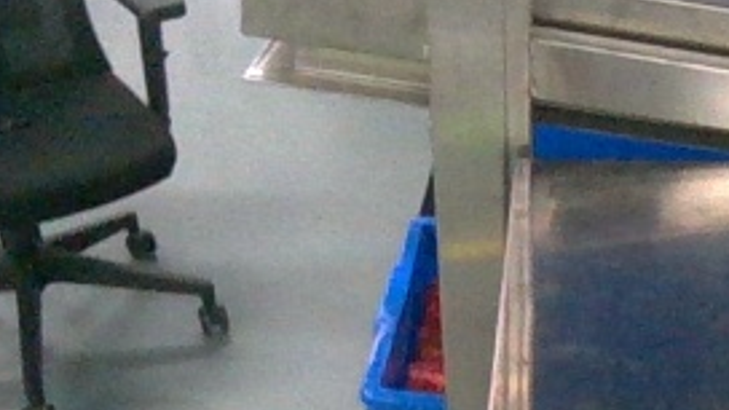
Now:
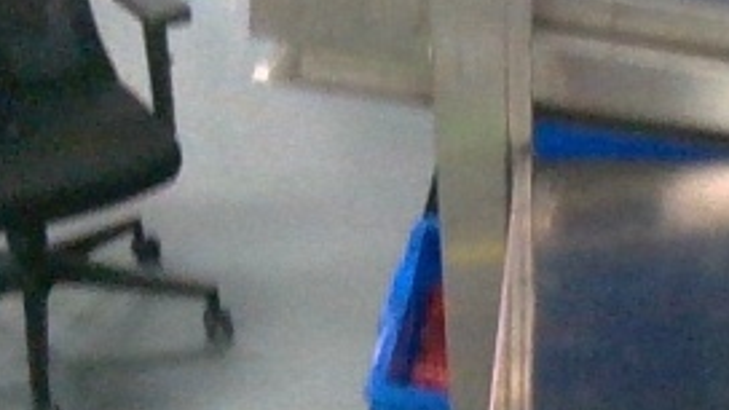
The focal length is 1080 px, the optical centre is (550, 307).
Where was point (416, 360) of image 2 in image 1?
[413, 359]
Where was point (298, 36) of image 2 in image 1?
[292, 31]
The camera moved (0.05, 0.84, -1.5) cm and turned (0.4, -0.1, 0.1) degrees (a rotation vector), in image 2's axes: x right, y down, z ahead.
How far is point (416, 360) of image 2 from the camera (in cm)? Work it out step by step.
Match in image 1: (413, 359)
Lens distortion: small
Corrected for the turn = (413, 359) rotated by (-0.4, 0.1, -0.1) degrees = (415, 367)
Shift in y = 367 − 360 = 7 px, too small to triangulate
Depth ≈ 108.2 cm
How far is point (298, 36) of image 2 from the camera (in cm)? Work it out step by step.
Match in image 1: (292, 31)
Lens distortion: small
Corrected for the turn = (292, 31) rotated by (-0.4, 0.1, -0.1) degrees = (294, 40)
Shift in x = 294 − 298 = -4 px, too small to triangulate
Depth ≈ 74.7 cm
